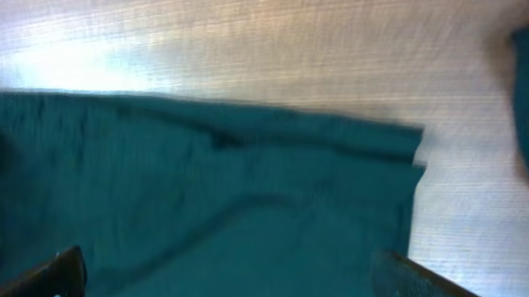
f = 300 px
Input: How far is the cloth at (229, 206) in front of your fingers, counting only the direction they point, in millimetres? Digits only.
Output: 135
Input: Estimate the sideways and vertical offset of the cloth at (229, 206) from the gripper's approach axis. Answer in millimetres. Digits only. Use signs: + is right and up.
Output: -4, -73
